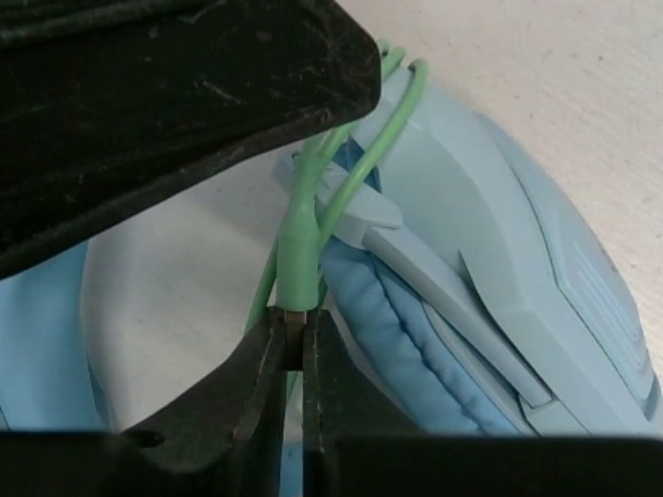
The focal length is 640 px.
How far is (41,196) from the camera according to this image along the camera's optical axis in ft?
0.262

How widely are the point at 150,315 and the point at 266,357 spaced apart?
0.138m

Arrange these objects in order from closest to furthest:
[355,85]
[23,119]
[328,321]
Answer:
1. [23,119]
2. [355,85]
3. [328,321]

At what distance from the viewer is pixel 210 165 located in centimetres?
9.5

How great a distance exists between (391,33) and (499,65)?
0.040 m

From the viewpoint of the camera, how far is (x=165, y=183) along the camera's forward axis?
8.9 centimetres

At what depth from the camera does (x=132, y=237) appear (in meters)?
0.237

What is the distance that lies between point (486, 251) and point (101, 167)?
0.083m

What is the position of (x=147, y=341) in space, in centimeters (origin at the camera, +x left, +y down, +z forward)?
(6.8, 3.4, 23.6)

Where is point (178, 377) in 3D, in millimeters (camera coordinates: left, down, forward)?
(56, 47, 234)

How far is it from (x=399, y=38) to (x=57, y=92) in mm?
170

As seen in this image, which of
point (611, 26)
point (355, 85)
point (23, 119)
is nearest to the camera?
point (23, 119)

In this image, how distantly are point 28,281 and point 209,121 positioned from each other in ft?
0.440

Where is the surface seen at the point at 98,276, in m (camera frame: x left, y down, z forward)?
(0.088, 0.010, 0.239)

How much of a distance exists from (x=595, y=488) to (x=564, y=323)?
0.364ft

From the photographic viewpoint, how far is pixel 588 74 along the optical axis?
0.220 metres

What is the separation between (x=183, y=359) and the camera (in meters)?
0.234

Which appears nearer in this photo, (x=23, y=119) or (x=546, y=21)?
(x=23, y=119)

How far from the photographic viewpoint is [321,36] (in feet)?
0.330

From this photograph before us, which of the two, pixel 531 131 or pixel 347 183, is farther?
pixel 531 131

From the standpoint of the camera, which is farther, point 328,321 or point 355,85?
point 328,321

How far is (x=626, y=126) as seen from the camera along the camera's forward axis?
21.8 cm

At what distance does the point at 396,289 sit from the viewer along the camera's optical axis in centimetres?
13.9
